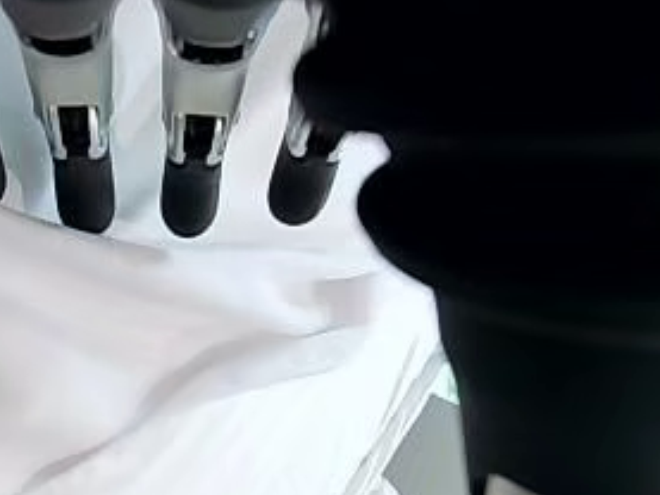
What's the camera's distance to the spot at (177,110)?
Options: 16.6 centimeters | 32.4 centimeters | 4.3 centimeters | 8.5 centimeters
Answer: 16.6 centimeters
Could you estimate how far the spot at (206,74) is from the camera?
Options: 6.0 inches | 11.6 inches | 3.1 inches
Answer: 6.0 inches
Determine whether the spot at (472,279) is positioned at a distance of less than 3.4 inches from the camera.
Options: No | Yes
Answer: Yes
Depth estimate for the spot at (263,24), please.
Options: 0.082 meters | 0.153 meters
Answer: 0.153 meters
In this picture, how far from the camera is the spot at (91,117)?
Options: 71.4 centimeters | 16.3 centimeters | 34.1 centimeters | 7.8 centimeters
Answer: 16.3 centimeters
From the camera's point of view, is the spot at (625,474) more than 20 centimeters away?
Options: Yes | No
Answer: No
